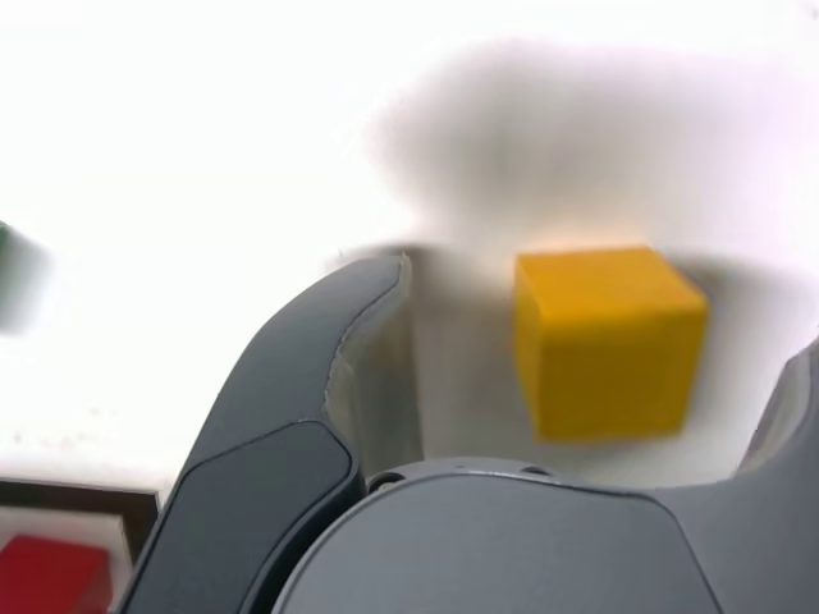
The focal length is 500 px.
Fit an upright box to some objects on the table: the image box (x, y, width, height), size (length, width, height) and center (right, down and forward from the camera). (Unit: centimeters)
yellow cube: [514, 247, 194, 193], [4.4, 3.9, 4.1], [5.0, 0.8, 14.3] cm

